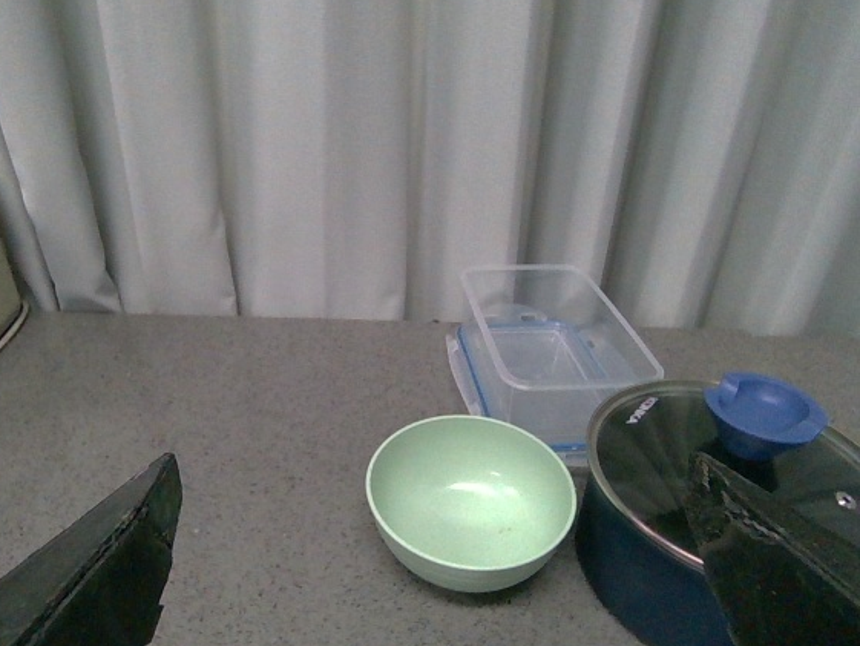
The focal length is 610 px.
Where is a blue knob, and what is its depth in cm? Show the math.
Location: (767, 413)
Opposite edges: (717, 429), (804, 393)
Span in the image = √((804 − 717)² + (429 − 393)²) = 94 px
Physical span ≈ 5.1 cm
Distance from the camera = focal length × physical span / span in the image = 610 × 5.1 / 94 = 33.1 cm
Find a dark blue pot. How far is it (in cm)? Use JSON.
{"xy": [646, 585], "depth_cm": 33.6}
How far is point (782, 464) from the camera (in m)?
0.340
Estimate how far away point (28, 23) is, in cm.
52.6
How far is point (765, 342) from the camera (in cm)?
65.5
